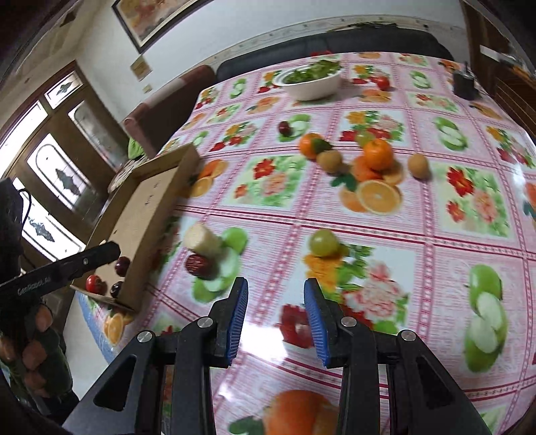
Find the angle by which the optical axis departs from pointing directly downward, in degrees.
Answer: 45
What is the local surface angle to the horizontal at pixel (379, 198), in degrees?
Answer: 1
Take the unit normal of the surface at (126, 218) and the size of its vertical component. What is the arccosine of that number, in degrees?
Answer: 2
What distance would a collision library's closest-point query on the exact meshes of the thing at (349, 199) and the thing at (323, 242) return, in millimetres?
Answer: 40
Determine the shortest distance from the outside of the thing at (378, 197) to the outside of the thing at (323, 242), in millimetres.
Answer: 49
